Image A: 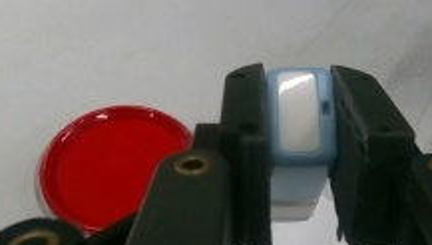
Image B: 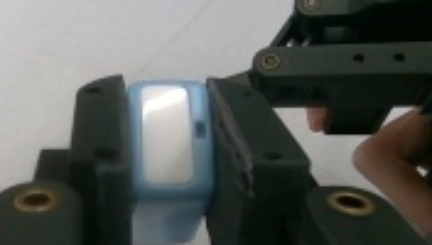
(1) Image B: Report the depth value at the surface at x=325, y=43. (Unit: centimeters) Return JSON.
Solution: {"value_cm": 17.1}
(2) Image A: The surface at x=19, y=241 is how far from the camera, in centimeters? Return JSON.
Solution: {"value_cm": 6.5}
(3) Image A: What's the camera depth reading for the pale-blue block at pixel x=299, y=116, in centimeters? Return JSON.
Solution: {"value_cm": 10.3}
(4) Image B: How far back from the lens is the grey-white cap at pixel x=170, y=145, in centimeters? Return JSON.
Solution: {"value_cm": 10.4}
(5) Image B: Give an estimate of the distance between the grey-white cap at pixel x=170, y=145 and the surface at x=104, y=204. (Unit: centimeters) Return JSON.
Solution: {"value_cm": 2.4}
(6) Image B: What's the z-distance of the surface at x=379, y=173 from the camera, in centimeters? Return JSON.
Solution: {"value_cm": 18.5}
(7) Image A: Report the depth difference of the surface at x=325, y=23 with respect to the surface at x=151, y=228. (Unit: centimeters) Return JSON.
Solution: {"value_cm": 26.0}
